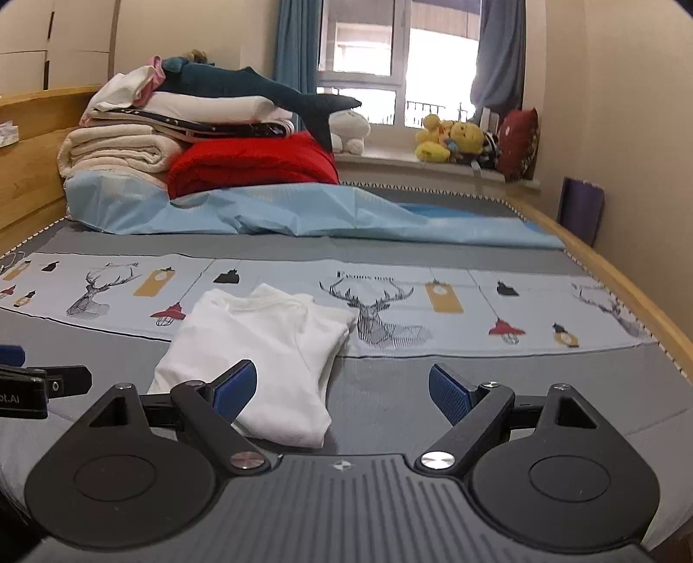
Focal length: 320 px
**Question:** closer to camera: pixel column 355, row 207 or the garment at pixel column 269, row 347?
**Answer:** The garment at pixel column 269, row 347.

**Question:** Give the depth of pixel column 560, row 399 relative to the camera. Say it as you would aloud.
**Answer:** Seventy-five millimetres.

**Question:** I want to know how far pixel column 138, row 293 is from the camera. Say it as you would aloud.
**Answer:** Five hundred ninety millimetres.

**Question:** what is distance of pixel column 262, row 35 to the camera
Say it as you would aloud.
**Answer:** One thousand three hundred sixty-five millimetres.

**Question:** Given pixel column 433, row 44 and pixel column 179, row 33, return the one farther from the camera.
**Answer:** Pixel column 433, row 44.

